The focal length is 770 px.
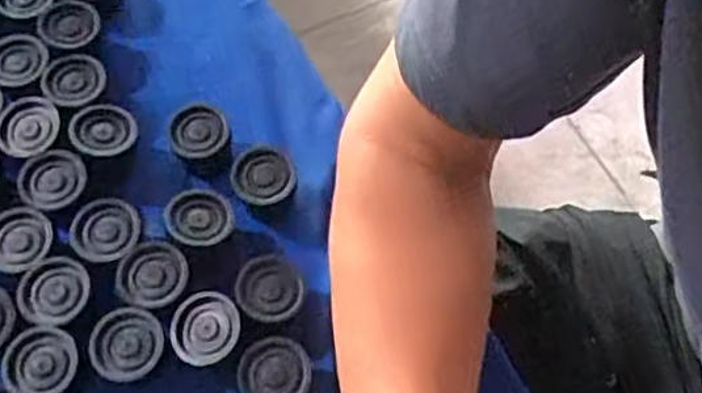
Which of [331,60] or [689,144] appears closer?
[689,144]

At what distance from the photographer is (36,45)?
442mm

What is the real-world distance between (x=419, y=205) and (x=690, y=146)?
0.122 meters

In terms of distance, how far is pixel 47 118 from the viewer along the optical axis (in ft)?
1.378

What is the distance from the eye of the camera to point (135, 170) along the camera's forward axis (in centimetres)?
43.0

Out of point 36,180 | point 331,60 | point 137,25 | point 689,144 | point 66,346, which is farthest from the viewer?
point 331,60

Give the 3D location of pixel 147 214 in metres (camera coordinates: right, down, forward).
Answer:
(-0.117, 0.010, 0.440)

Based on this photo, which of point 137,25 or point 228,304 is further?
point 137,25

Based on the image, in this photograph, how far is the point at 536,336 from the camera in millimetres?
505

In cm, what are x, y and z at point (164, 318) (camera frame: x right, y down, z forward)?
(-9.3, 6.1, 38.2)

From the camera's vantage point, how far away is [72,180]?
0.412m

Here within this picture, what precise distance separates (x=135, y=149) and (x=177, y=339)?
0.113 metres

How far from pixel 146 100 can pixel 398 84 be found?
0.515 ft

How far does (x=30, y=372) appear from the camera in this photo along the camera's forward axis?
369mm

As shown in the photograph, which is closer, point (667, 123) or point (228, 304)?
point (667, 123)

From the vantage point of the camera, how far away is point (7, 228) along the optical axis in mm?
398

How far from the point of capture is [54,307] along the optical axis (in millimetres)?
383

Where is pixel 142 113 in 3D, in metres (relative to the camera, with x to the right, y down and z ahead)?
(-0.118, -0.047, 0.433)

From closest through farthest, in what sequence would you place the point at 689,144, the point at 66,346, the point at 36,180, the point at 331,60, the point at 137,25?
the point at 689,144
the point at 66,346
the point at 36,180
the point at 137,25
the point at 331,60

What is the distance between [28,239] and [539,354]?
0.321m

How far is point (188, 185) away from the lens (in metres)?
0.449

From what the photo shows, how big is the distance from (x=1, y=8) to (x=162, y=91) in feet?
0.354

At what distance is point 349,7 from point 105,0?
37.99 inches
